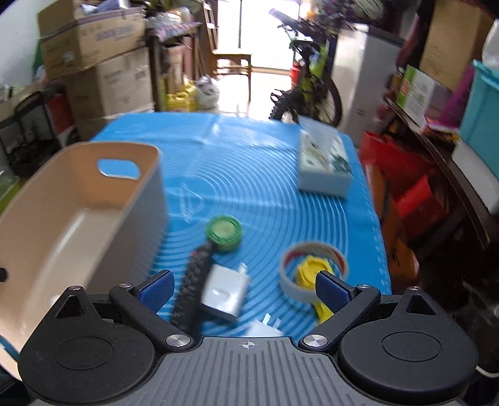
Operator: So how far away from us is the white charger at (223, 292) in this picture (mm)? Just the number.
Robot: 237
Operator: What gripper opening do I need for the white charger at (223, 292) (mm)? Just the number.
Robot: 44
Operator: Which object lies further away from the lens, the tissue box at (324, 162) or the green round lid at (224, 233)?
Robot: tissue box
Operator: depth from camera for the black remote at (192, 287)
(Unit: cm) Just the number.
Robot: 22.7
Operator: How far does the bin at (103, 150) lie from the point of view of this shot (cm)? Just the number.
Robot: 27.6
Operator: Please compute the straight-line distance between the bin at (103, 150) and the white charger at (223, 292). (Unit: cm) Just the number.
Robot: 25.6
